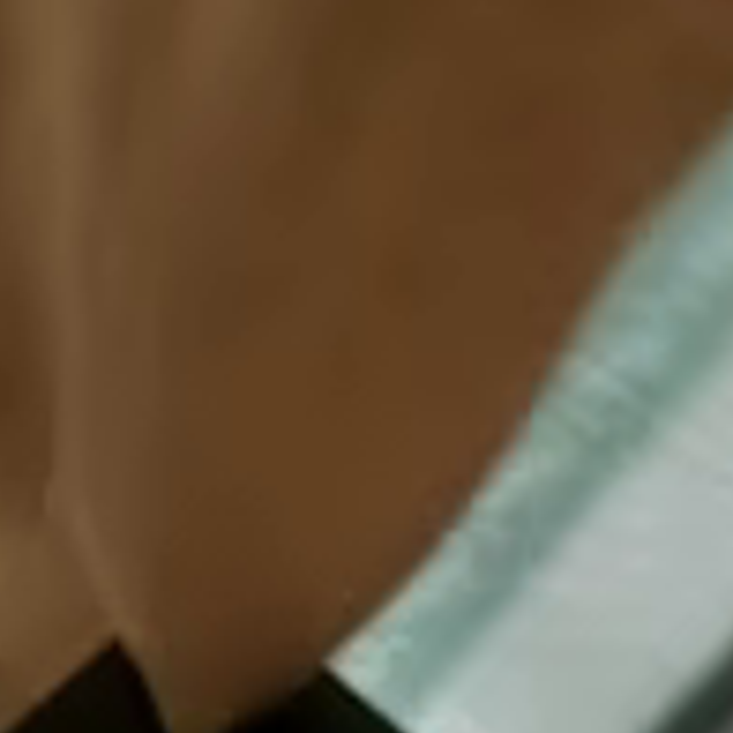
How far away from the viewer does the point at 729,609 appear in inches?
17.76

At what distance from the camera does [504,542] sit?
0.445 m

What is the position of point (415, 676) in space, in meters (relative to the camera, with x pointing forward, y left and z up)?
(0.457, -0.012, -0.082)

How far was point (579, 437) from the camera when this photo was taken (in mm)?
437

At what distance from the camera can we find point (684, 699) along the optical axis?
18.06 inches

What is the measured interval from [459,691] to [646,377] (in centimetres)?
9.8

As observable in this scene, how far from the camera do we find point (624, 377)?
43.2 cm

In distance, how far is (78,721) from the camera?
0.517ft

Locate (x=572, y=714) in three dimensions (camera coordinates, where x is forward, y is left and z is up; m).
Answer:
(0.461, -0.053, -0.091)

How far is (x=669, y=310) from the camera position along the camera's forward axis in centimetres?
42.7

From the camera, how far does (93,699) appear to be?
6.46 inches

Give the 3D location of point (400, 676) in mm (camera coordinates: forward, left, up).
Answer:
(457, -9, -82)

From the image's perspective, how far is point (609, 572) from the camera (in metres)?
0.448
